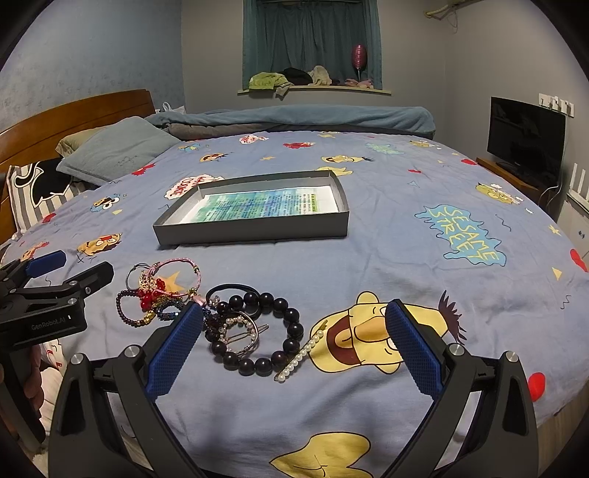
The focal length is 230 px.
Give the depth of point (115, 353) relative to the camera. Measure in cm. Approx. 17.0 cm.
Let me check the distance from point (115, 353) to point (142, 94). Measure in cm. Approx. 203.8 cm.
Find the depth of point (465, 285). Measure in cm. Approx. 20.1 cm.
